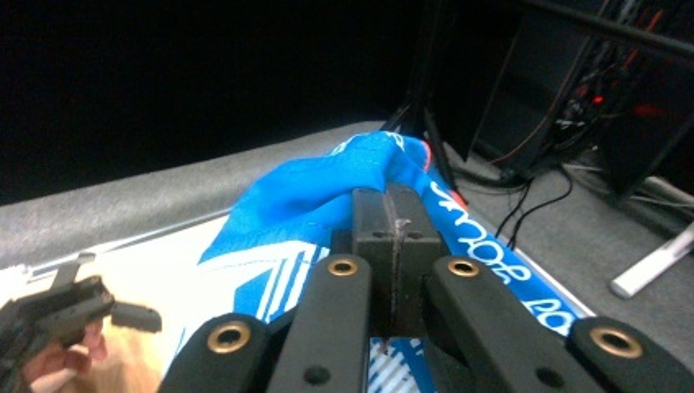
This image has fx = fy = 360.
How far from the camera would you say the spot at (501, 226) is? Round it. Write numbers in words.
One hundred forty-two centimetres.
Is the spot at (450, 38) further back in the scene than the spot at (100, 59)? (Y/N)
Y.
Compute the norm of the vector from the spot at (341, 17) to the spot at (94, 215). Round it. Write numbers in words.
One hundred eleven centimetres.
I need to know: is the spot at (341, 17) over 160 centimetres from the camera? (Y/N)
N.
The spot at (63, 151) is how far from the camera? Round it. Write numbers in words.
One hundred four centimetres.
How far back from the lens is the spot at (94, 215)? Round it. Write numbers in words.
One hundred twenty-seven centimetres.
